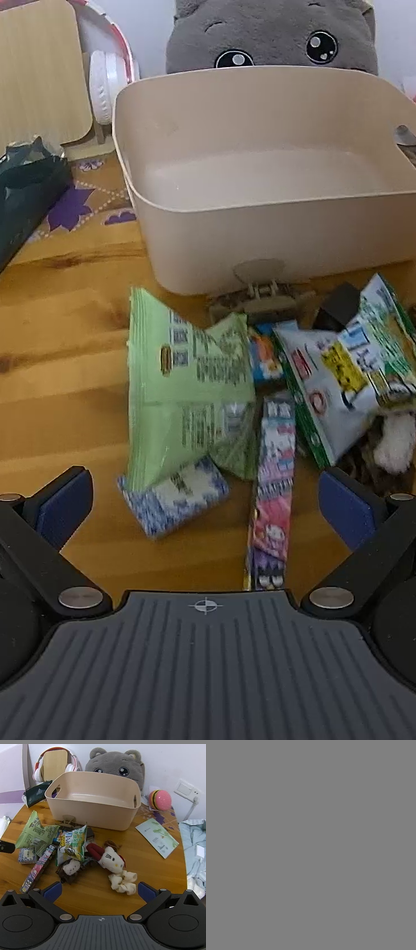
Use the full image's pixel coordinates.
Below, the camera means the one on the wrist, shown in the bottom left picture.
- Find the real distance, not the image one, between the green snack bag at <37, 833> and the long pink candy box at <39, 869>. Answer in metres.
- My estimate is 0.10 metres.
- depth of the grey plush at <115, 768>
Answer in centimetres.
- Roughly 41 centimetres from the viewpoint.
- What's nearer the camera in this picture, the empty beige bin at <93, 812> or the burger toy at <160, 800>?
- The empty beige bin is closer.
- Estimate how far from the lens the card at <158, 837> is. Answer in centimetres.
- About 41 centimetres from the camera.
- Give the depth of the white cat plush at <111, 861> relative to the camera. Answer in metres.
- 0.29 metres or so.
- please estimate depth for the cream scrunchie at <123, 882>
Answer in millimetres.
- About 289 millimetres.
